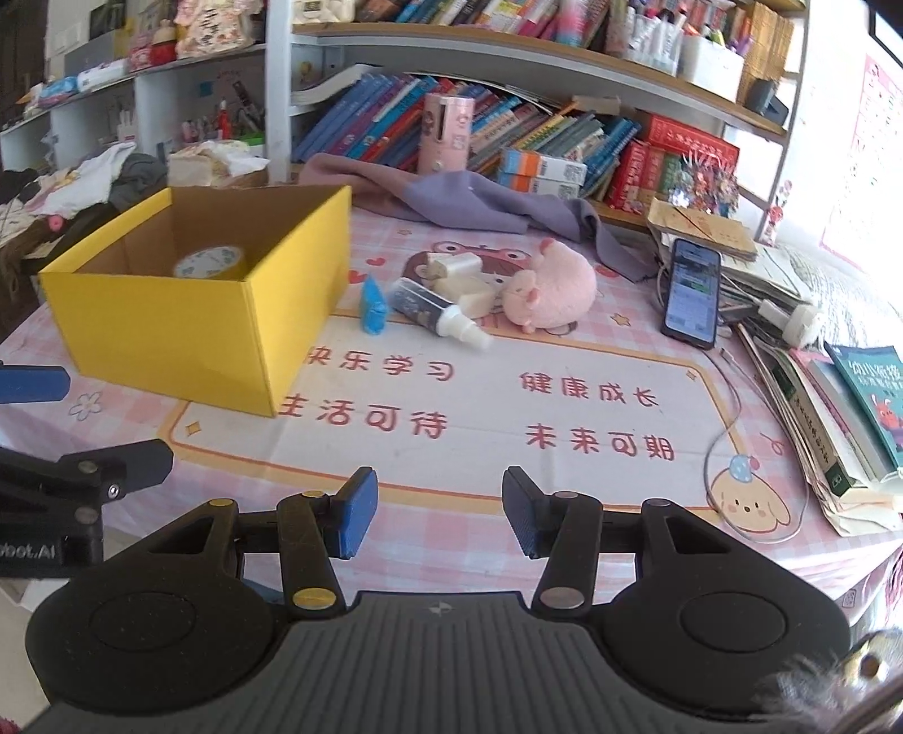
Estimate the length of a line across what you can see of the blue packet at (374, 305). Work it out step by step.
Real span ≈ 5.3 cm
Opposite edges: (374, 280), (374, 334)
Span in pixels = 334 - 280 = 54 px
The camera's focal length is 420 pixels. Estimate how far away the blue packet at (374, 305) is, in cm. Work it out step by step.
Depth = focal length · real span / span in pixels = 420 · 5.3 / 54 = 41.2 cm
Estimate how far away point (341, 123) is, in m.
0.69
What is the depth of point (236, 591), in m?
0.05
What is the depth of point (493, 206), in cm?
62.8
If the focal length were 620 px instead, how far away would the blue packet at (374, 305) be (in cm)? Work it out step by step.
Depth = focal length · real span / span in pixels = 620 · 5.3 / 54 = 60.9 cm
